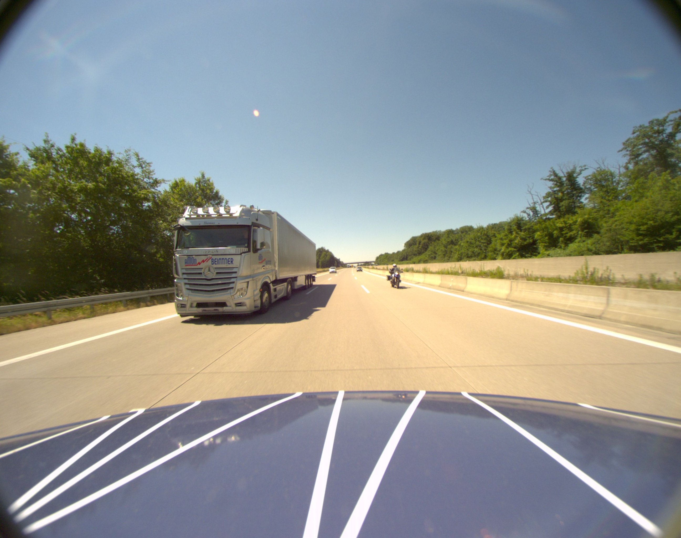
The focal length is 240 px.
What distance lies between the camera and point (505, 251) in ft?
141

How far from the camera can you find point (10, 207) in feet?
33.0

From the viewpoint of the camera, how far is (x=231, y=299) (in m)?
7.21

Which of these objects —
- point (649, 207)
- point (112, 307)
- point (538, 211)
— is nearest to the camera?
point (112, 307)

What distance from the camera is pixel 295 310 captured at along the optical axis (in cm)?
969

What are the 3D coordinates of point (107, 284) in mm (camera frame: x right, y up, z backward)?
(-13494, -714, -13782)

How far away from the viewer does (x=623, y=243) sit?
26136 mm

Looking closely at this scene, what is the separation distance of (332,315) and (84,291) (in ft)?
48.4

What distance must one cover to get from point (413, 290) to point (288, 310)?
927 centimetres

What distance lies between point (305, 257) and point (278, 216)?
6504 millimetres

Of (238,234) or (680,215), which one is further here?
(680,215)

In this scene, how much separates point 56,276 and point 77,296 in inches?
51.5

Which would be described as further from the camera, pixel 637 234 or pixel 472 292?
pixel 637 234

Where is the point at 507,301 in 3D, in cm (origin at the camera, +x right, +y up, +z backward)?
(665, -118, -957)

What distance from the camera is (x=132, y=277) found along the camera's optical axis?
15.5 meters

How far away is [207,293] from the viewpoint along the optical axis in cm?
729

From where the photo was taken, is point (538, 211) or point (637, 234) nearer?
point (637, 234)

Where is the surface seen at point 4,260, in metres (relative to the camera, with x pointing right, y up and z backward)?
(-14.18, 0.44, -10.06)

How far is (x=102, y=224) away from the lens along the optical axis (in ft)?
43.4

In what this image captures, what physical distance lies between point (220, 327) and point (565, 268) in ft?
43.0

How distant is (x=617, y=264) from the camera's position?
310 inches

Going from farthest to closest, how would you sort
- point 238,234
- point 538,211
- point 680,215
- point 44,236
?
point 538,211, point 680,215, point 44,236, point 238,234

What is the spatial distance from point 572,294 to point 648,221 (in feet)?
97.6
